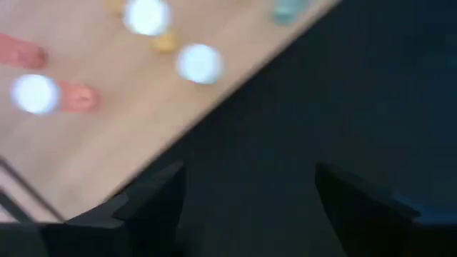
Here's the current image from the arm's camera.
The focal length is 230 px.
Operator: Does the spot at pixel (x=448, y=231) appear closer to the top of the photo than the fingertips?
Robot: nope
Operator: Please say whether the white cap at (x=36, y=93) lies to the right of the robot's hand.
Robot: nope
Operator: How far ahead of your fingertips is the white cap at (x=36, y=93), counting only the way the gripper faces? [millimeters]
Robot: 52
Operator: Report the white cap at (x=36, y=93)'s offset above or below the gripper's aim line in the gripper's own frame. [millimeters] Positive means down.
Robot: -27
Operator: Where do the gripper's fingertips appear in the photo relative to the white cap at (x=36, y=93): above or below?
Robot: below
